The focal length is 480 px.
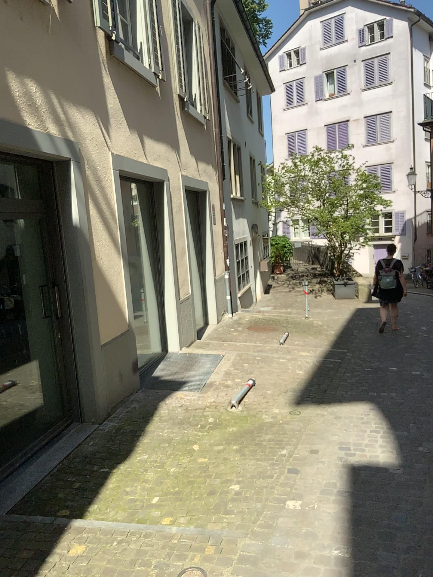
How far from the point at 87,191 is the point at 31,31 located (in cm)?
137

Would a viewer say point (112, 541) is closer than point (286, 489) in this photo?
Yes

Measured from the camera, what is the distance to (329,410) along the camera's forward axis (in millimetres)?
4586

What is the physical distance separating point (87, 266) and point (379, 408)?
3.05 metres

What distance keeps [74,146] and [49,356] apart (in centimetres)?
198

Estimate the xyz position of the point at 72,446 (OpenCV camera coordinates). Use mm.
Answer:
(-1244, 1367, 4129)

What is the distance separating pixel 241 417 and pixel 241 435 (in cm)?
44

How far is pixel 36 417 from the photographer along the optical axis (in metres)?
4.41

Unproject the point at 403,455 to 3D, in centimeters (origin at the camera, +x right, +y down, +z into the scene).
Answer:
(136, 123, 352)

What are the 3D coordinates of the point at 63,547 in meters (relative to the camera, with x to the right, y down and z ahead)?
(-0.84, 1.42, 2.61)

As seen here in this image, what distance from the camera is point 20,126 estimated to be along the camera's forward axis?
360cm

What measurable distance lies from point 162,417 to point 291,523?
2.22m

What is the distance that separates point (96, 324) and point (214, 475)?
6.31 ft

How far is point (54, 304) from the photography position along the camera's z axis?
177 inches

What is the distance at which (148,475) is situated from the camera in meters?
3.52

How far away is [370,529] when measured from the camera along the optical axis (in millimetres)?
2605

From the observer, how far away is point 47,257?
445 cm

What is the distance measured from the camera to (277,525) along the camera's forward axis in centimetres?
271

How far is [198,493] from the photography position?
10.4 feet
